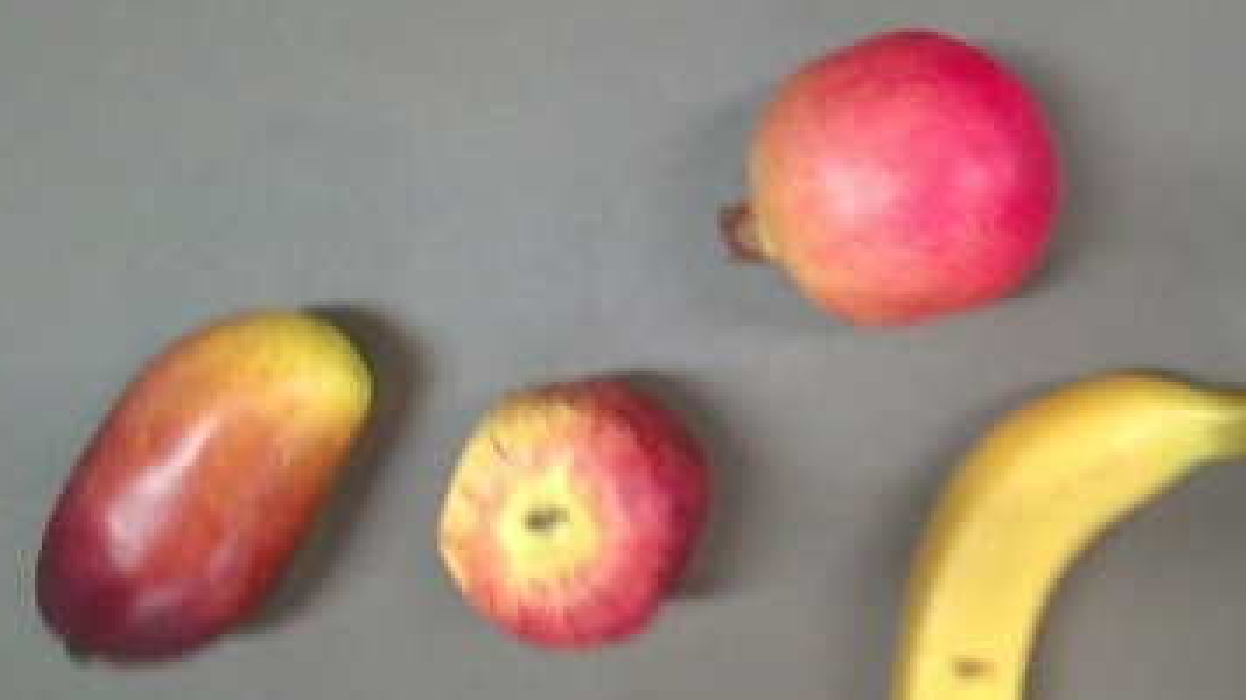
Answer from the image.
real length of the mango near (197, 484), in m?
It measures roughly 0.117 m.
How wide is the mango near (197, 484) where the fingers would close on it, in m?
Around 0.062 m, I'd say.
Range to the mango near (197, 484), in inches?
The mango near (197, 484) sits about 14.4 in away.
